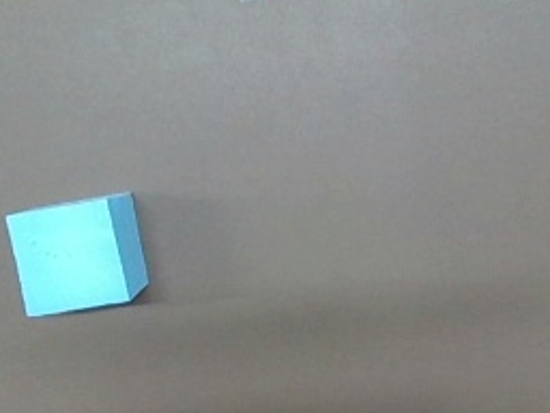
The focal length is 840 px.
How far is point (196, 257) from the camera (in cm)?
53.3
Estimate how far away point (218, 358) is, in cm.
54.6
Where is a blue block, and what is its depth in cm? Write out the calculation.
Location: (76, 248)
Endpoints: (68, 202), (88, 308)
Apparent size = √((88 − 68)² + (308 − 202)²) = 108 px
True size ≈ 6.0 cm
Depth = focal length × true size / apparent size = 840 × 6.0 / 108 = 46.7 cm
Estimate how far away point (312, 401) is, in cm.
55.1
